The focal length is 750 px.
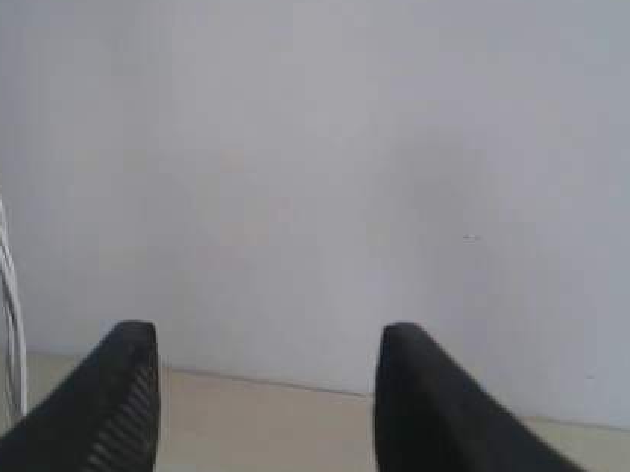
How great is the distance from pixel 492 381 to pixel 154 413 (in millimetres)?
659

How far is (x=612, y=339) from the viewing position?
672mm

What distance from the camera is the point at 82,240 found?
933 millimetres

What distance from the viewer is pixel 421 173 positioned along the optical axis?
0.70m

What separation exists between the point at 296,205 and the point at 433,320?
176 mm

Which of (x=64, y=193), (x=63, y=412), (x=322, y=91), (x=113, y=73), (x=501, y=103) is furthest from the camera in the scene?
(x=64, y=193)

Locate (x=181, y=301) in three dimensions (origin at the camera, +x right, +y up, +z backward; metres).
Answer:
(-0.159, -0.078, -0.892)

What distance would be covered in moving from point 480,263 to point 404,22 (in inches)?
9.06

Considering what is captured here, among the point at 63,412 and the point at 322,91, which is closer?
the point at 63,412

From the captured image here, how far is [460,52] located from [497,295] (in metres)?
0.22

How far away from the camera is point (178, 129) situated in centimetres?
81.0

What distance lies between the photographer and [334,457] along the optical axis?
0.69 m

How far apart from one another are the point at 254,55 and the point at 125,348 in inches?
26.19

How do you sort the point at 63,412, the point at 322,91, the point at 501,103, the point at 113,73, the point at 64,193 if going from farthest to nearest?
1. the point at 64,193
2. the point at 113,73
3. the point at 322,91
4. the point at 501,103
5. the point at 63,412

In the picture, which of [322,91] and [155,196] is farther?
[155,196]

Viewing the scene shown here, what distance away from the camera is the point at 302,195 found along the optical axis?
76.7 cm

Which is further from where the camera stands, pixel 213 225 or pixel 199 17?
pixel 213 225

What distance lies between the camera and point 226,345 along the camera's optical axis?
2.885 ft

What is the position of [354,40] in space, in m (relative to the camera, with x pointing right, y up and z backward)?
(0.037, 0.181, -0.685)

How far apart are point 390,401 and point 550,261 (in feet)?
1.95

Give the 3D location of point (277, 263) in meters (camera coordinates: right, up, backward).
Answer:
(-0.041, -0.029, -0.810)

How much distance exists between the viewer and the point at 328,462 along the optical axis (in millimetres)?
686

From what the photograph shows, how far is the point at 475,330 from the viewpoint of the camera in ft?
2.39
